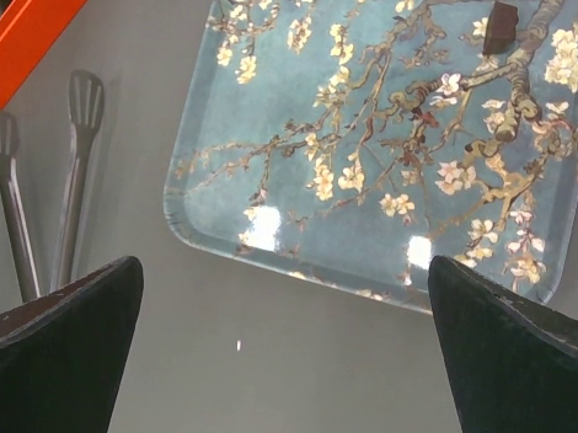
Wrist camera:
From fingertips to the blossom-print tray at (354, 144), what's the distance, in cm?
around 23.0 cm

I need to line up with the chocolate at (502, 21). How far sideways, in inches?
right: 5.5 in

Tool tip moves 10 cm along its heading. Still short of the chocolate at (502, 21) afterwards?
yes

